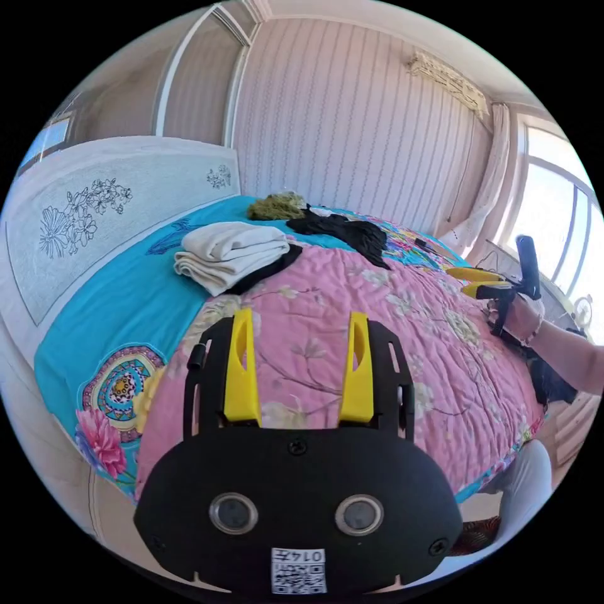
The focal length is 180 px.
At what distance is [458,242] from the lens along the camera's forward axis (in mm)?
1477

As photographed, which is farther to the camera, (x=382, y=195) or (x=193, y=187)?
(x=382, y=195)

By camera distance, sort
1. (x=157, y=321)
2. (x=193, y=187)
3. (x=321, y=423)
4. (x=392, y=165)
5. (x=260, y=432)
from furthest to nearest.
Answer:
(x=392, y=165), (x=193, y=187), (x=157, y=321), (x=321, y=423), (x=260, y=432)

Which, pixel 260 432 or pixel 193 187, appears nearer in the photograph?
pixel 260 432

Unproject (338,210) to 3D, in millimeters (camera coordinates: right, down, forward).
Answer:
(330, -954, 1551)

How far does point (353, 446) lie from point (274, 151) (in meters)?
2.026

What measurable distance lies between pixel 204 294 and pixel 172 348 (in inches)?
6.90

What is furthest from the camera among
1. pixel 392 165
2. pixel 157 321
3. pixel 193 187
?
pixel 392 165

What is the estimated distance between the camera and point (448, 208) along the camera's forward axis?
143.9cm

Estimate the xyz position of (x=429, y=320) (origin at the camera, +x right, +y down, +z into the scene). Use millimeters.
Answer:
(381, 38, 461)

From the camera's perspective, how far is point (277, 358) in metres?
0.305

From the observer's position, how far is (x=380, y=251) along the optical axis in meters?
0.804

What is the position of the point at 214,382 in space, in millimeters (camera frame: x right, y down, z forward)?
(-41, 33, 69)

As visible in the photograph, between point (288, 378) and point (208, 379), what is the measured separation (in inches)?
8.83

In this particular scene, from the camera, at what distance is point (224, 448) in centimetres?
4.2

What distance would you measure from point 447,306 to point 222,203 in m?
1.596

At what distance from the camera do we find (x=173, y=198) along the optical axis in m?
0.704

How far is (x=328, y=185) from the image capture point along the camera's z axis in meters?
1.496

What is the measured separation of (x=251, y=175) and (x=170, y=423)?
6.644 feet

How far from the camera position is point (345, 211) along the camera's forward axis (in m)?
1.546

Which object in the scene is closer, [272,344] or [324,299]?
[272,344]

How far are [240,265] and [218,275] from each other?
0.201 feet

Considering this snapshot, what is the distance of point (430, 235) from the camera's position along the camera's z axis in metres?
1.703
